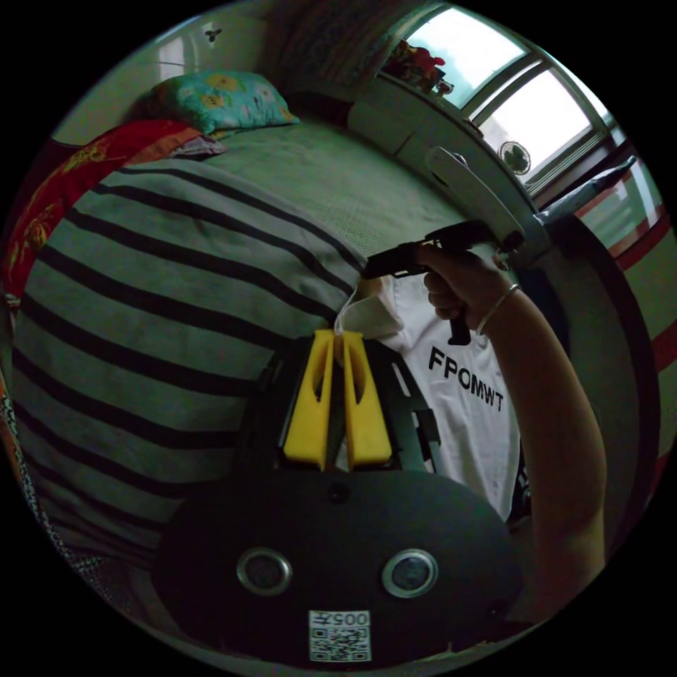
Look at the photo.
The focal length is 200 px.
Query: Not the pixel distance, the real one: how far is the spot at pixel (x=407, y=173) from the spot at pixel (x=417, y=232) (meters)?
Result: 0.763 meters
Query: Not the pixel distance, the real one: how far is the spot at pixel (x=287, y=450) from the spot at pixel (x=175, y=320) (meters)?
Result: 0.132 meters
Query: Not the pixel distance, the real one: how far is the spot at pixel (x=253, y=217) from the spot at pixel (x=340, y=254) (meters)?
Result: 0.111 meters
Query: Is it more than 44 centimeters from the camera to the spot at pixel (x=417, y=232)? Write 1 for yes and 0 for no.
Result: 1
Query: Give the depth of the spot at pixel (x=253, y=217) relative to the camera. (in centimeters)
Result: 16.1 centimeters
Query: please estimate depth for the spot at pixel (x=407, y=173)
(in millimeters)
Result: 937 millimeters
